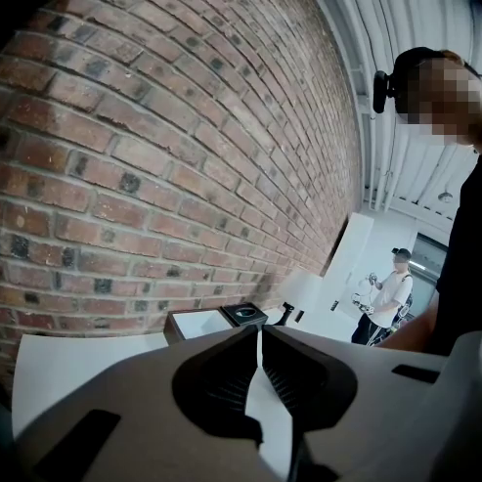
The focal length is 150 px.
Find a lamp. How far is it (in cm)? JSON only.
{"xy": [299, 289], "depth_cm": 64.7}
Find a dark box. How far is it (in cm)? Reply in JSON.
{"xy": [244, 313], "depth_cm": 60.3}
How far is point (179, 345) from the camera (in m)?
0.070
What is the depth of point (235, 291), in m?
0.615
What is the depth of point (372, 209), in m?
2.317
